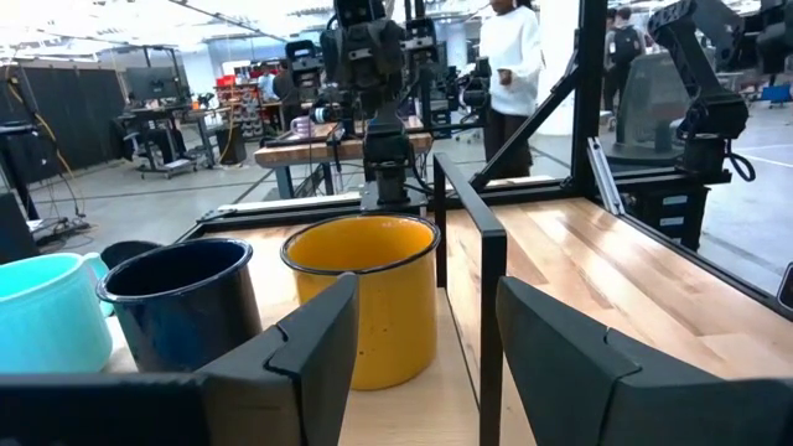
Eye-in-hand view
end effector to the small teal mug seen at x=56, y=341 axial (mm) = 147
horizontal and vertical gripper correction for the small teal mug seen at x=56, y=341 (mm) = left: 262, down: 123
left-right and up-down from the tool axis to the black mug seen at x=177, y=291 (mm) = left: 150, down: 69
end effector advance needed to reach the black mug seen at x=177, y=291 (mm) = 125
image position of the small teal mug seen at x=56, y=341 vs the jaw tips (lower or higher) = lower
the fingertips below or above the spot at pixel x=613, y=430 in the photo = above
